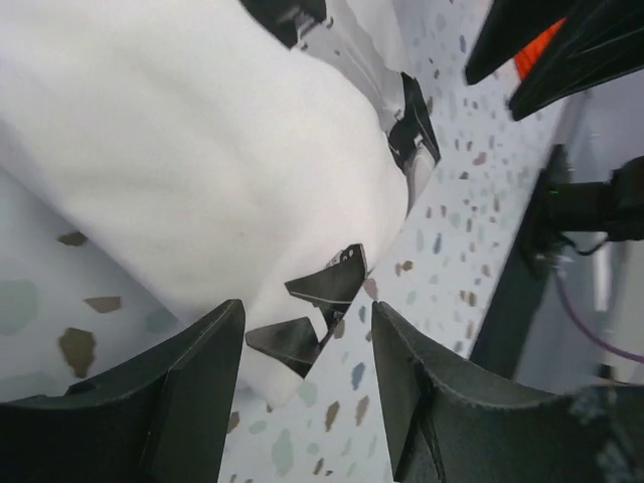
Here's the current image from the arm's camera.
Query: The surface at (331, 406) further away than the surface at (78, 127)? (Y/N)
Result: Y
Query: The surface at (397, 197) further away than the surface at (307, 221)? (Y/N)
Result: Y
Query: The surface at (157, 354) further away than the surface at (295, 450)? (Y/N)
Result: N
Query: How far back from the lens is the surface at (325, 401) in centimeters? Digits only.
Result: 24.7
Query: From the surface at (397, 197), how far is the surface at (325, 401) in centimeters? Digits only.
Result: 13.7
